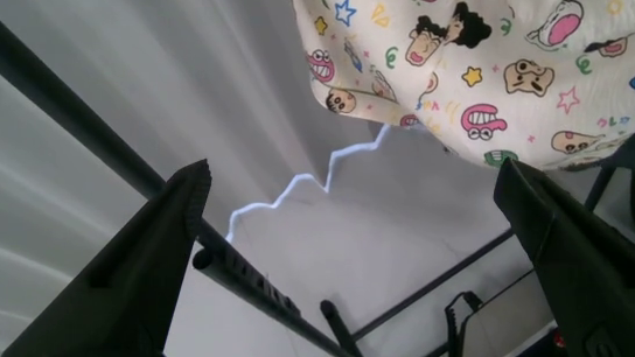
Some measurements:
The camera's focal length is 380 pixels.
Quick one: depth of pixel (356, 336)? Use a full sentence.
In this image, the depth of pixel (356, 336) is roughly 1.005 m.
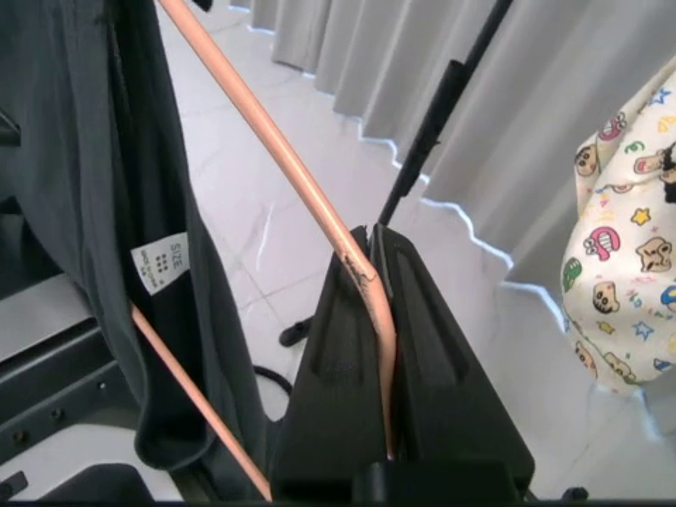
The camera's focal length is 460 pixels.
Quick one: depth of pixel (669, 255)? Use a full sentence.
In this image, the depth of pixel (669, 255) is roughly 0.581 m.
